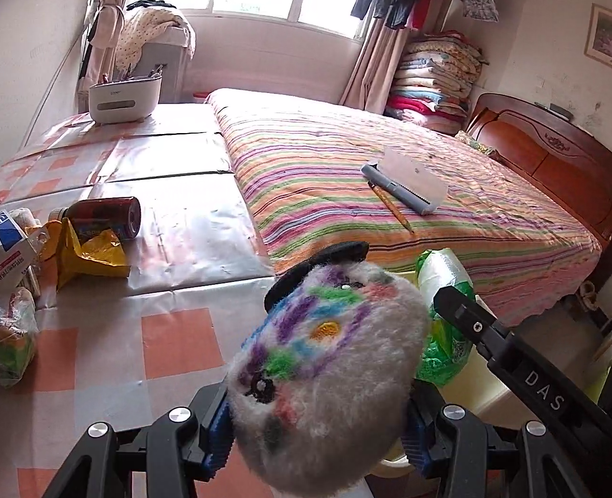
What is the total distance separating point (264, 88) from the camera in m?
2.423

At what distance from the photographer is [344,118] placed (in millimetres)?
1092

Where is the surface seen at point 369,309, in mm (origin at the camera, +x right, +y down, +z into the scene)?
(20, 19, 91)

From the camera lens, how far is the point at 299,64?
7.795ft

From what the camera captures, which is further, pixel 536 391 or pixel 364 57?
pixel 364 57

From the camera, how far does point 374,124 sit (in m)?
1.168

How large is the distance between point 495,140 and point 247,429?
8.301ft

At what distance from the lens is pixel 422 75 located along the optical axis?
2144mm

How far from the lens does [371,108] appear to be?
255.5 cm

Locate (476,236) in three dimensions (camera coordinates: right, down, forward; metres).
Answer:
(0.311, -0.030, 0.473)

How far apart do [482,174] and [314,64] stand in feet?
6.910

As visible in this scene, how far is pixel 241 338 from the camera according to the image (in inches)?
8.07

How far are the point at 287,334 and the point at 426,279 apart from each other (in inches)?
5.70

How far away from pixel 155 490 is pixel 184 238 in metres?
0.273

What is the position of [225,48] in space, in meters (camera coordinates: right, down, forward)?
(-0.710, -1.776, 2.067)

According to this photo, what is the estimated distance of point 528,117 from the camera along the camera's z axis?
1625 mm

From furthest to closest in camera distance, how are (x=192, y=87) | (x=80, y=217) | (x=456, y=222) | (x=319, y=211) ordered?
(x=192, y=87) → (x=456, y=222) → (x=319, y=211) → (x=80, y=217)

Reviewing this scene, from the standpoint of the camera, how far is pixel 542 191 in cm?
150.8

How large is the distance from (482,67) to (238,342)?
3080 mm

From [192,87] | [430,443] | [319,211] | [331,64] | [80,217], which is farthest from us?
[331,64]

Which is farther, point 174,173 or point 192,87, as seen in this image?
point 192,87

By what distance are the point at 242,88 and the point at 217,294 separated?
2.652 meters
